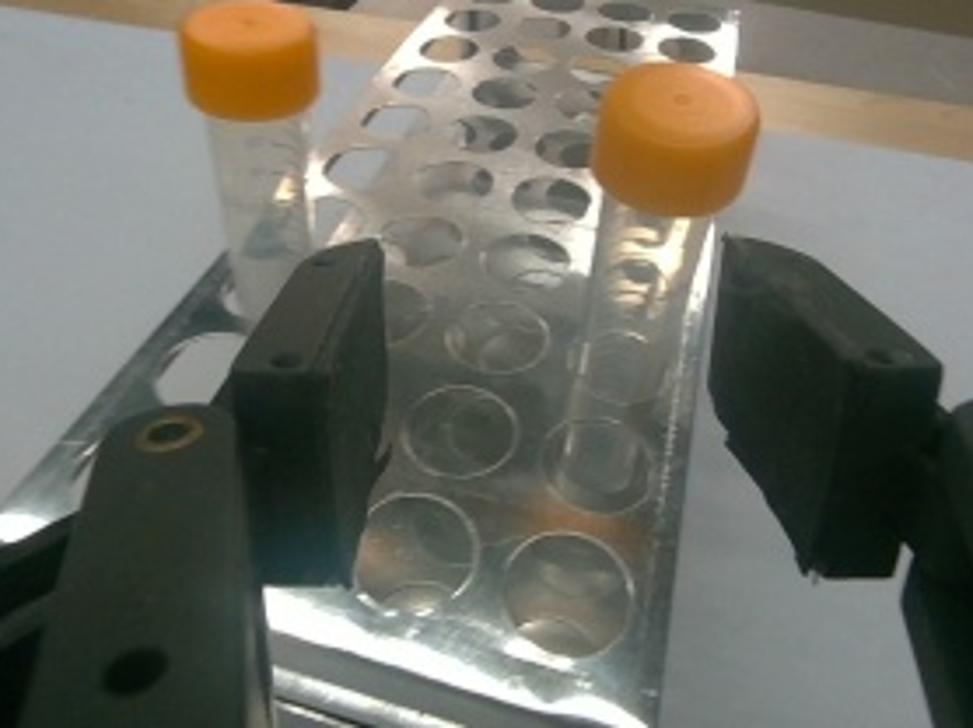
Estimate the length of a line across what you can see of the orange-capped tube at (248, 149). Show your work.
Physical size ≈ 5.9 cm
Edge pixels: (248, 1), (248, 320)
Size in the image = 320 - 1 = 319 px
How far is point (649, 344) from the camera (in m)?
0.13
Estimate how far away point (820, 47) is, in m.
2.03
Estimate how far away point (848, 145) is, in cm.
35.3
